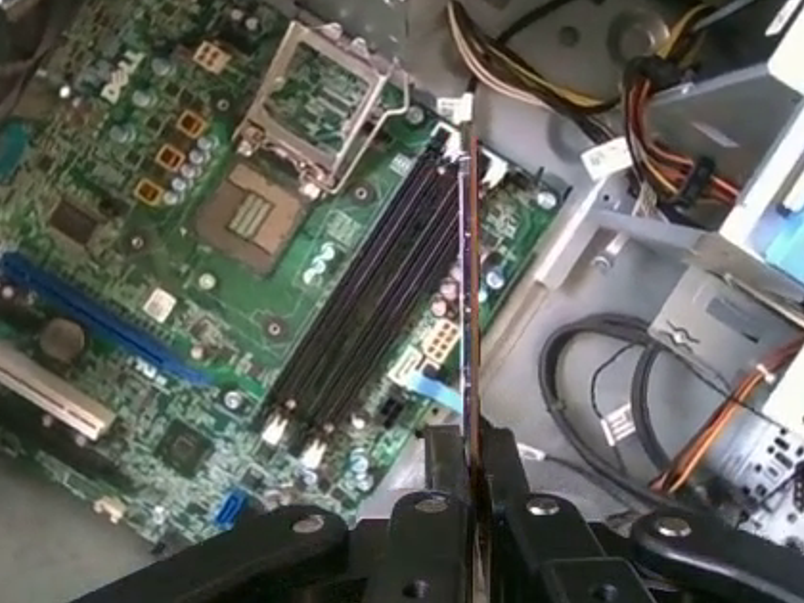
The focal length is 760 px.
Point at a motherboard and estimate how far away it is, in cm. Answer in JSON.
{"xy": [184, 303], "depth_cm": 35.1}
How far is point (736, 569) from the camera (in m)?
0.096
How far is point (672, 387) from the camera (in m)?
0.365
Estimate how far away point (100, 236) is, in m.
0.349
